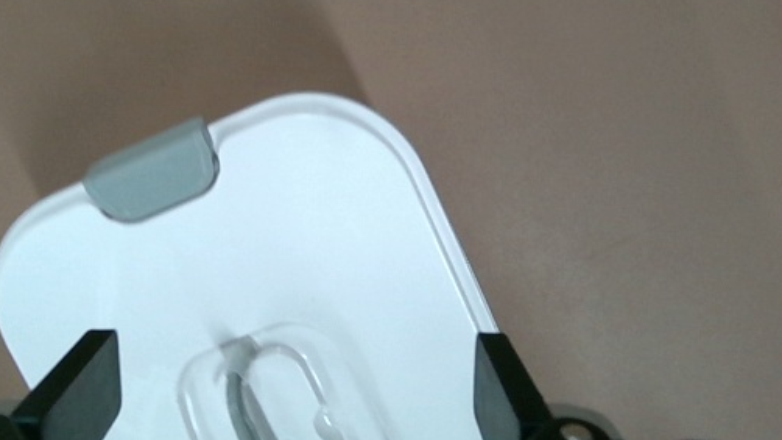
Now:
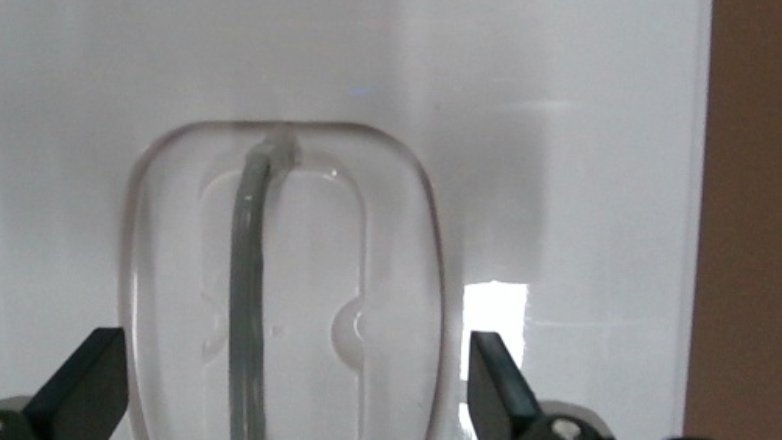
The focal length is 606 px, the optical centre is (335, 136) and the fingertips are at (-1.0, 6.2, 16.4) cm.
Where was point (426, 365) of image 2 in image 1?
[377, 425]
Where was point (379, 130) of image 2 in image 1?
[289, 321]
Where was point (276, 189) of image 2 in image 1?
[253, 369]
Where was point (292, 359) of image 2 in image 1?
out of view
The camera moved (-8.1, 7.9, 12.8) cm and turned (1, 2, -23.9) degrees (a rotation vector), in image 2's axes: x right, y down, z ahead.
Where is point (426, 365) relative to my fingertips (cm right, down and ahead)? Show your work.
Same point in image 1: (377, 425)
Lens distortion: small
With the camera's turn undone = (377, 425) rotated by (-1, -2, 23.9) degrees = (233, 426)
Shift in x = 233 − 426 = -193 px
Pixels from centre = 233 − 335 = -102 px
Depth = (focal length × move right − pixels from centre × move ahead) ÷ shift = (606 × (-8.1) − (-102) × 12.8) ÷ (-193) = (-4908.6 − (-1305.6)) ÷ (-193) = -3603 ÷ (-193) = 18.7 cm
Right of the camera = (x − centre x) × depth ÷ focal length = (426 − 335) × 18.7 ÷ 606 = 2.8 cm
Down from the camera = (y − centre y) × depth ÷ focal length = (365 − 136) × 18.7 ÷ 606 = 7.1 cm
Offset = (right, down, depth) − fingertips = (2.8, 7.1, 18.7) − (-1.0, 6.2, 16.4) = (3.8, 0.9, 2.3) cm
Would closing now pinch that exact spot? no
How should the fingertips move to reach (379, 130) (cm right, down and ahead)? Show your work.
Same point in image 1: (289, 321)
Lens distortion: small
With the camera's turn undone = (289, 321) rotated by (-1, -2, 23.9) degrees = (194, 294)
Shift in x = 194 − 379 = -185 px
Pixels from centre = 194 − 335 = -141 px
Depth = (focal length × move right − pixels from centre × move ahead) ÷ shift = (606 × (-8.1) − (-141) × 12.8) ÷ (-185) = (-4908.6 − (-1804.8)) ÷ (-185) = -3103.8 ÷ (-185) = 16.8 cm
Right of the camera = (x − centre x) × depth ÷ focal length = (379 − 335) × 16.8 ÷ 606 = 1.2 cm
Down from the camera = (y − centre y) × depth ÷ focal length = (130 − 136) × 16.8 ÷ 606 = -0.2 cm
Offset = (right, down, depth) − fingertips = (1.2, -0.2, 16.8) − (-1.0, 6.2, 16.4) = (2.2, -6.4, 0.4) cm
Would closing now pinch that exact spot? no
